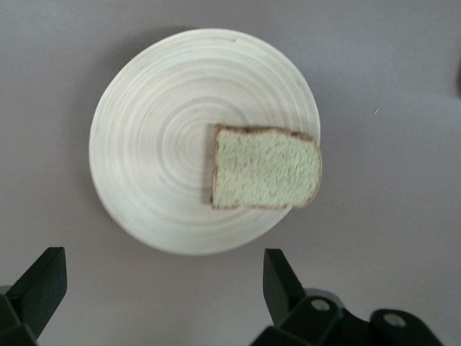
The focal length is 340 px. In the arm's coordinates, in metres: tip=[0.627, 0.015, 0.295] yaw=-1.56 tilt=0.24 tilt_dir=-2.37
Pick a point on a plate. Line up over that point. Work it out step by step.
Plate: pixel (201, 78)
Going straight down, the gripper lands at: (140, 134)
Offset right in the image ≈ 0.080 m
Offset up in the image ≈ 0.067 m
Image right, in the arm's axes = (cos(yaw), sin(yaw)) = (cos(-1.56), sin(-1.56)) = (0.011, -1.000)
Image up, in the arm's axes = (-sin(yaw), cos(yaw)) = (1.000, 0.011)
Move = offset right × image right + offset up × image up = 0.080 × (0.011, -1.000) + 0.067 × (1.000, 0.011) = (0.068, -0.079) m
Goal = tip + move = (0.627, 0.015) + (0.068, -0.079) = (0.695, -0.064) m
Distance to move = √(0.068² + (-0.079)²) = 0.104 m
Lined up before the move (within 0.02 m)? 0.104 ≥ 0.02, so no
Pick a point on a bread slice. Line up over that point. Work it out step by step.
Bread slice: pixel (266, 168)
Going straight down, the gripper lands at: (140, 134)
Offset right in the image ≈ 0.164 m
Offset up in the image ≈ -0.053 m
Image right, in the arm's axes = (cos(yaw), sin(yaw)) = (cos(-1.56), sin(-1.56)) = (0.011, -1.000)
Image up, in the arm's axes = (-sin(yaw), cos(yaw)) = (1.000, 0.011)
Move = offset right × image right + offset up × image up = 0.164 × (0.011, -1.000) + (-0.053) × (1.000, 0.011) = (-0.051, -0.165) m
Goal = tip + move = (0.627, 0.015) + (-0.051, -0.165) = (0.576, -0.150) m
Distance to move = √((-0.051)² + (-0.165)²) = 0.173 m
Lined up before the move (within 0.02 m)? 0.173 ≥ 0.02, so no
